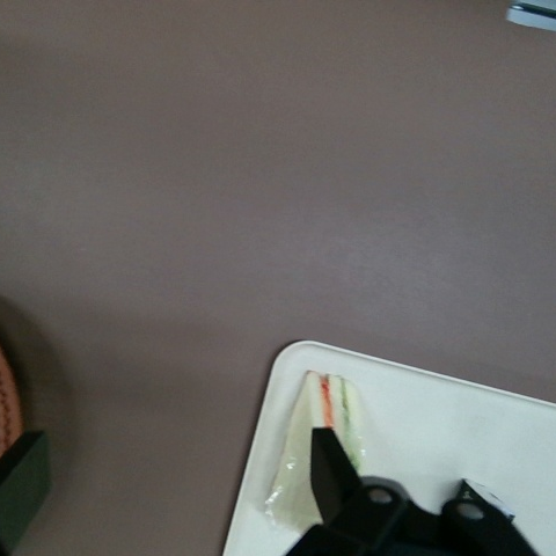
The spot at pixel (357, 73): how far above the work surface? approximately 0 mm
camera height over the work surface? approximately 433 mm
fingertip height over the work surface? approximately 270 mm
